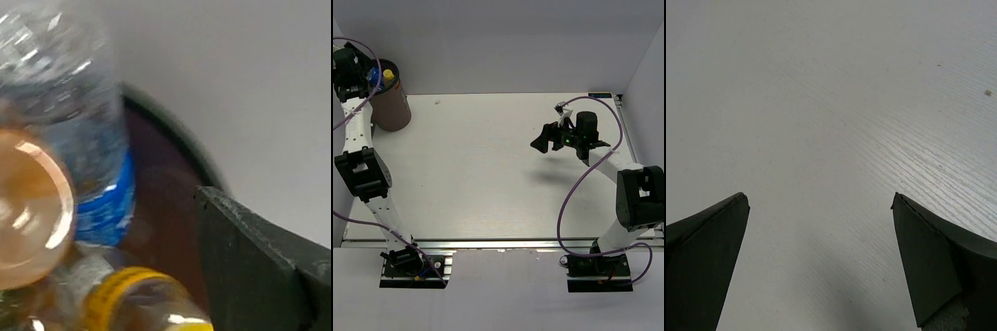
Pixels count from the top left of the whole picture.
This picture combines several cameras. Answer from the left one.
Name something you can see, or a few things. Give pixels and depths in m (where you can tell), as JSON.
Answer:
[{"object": "clear yellow-capped bottle", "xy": [147, 324]}, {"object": "clear blue-labelled bottle", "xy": [59, 107]}, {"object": "bin", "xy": [172, 165], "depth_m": 0.290}]

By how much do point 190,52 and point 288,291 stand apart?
0.252 m

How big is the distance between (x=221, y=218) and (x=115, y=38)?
243 mm

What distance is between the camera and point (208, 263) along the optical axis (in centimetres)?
13.5

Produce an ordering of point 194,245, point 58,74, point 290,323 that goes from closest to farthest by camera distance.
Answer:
point 290,323 → point 58,74 → point 194,245

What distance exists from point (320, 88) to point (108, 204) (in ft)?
0.460

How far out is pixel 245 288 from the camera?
10.7 centimetres

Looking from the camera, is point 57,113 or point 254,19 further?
point 254,19

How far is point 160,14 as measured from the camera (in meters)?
0.311

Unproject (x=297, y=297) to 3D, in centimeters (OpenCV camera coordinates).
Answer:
(2.1, 2.1, 8.3)

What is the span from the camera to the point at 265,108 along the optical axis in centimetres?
32.1

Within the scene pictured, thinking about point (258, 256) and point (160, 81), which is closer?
point (258, 256)

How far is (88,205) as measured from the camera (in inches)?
10.17

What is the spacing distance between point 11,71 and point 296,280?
0.174 m

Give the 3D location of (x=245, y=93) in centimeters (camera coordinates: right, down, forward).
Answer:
(5.0, -4.6, 32.1)

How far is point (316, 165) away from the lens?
13.01 inches

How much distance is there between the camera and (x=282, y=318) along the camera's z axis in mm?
90

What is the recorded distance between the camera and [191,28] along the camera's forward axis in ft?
1.011
